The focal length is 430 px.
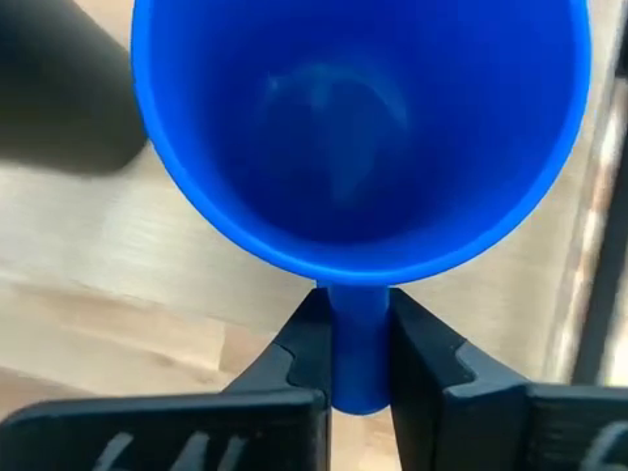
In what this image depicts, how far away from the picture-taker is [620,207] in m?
0.129

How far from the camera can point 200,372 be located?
1.089 ft

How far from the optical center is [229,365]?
0.329 m

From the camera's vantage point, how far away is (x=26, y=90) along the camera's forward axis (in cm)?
12.1

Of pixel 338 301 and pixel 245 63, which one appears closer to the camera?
pixel 338 301

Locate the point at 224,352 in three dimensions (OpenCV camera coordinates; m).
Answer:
(-0.069, 0.091, 0.330)

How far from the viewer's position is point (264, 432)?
0.036 metres

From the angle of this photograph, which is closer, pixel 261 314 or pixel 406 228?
pixel 406 228

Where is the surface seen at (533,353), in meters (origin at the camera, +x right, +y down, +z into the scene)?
(0.085, 0.046, 0.163)

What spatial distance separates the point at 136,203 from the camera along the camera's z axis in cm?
18.5

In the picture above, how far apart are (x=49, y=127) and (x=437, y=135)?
4.74 inches

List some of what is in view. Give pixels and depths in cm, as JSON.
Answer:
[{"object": "blue mug", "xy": [357, 131], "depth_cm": 14.8}]

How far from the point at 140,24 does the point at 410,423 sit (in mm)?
82

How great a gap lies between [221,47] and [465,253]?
0.077m

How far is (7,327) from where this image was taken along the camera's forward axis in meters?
0.354

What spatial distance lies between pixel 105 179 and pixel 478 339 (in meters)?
0.170

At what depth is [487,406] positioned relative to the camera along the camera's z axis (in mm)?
50
